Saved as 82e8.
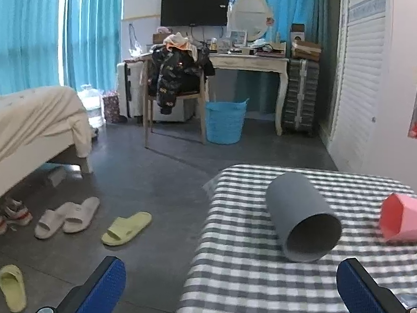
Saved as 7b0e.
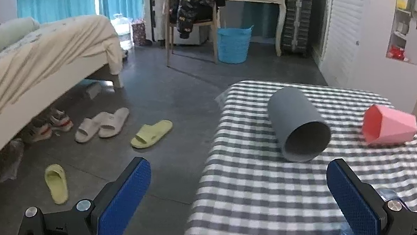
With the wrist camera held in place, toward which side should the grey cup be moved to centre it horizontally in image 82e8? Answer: left
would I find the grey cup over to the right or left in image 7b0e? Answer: right
